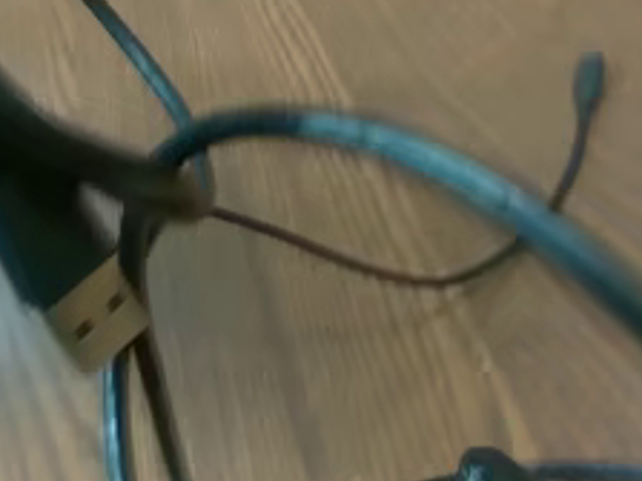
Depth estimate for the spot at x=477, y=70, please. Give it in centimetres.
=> 50.6 centimetres
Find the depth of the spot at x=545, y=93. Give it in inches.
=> 18.9 inches
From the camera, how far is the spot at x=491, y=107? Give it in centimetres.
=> 48.2 centimetres
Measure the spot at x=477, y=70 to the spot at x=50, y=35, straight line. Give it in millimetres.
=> 351 millimetres
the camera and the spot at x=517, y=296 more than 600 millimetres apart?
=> No
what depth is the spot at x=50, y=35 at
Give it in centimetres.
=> 69.3 centimetres
